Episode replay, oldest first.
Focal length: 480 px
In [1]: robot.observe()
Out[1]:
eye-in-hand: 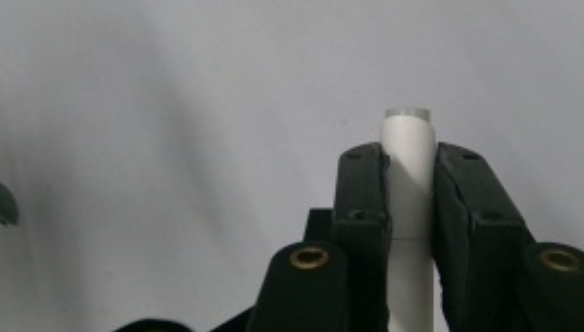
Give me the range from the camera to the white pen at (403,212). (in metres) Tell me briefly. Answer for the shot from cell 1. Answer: 0.086 meters from the camera.
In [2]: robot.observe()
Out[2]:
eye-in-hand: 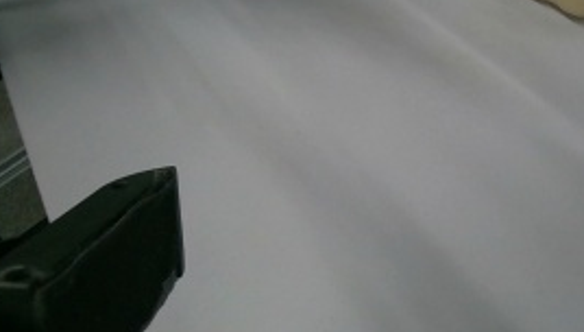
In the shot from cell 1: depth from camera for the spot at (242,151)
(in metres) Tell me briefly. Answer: Around 0.230 meters.
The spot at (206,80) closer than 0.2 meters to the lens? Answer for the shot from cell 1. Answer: No
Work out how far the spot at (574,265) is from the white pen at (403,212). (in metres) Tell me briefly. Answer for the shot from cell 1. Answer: Estimated: 0.032 meters.
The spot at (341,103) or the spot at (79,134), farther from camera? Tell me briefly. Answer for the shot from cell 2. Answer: I'd go with the spot at (79,134).
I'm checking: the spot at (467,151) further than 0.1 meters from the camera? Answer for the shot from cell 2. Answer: Yes
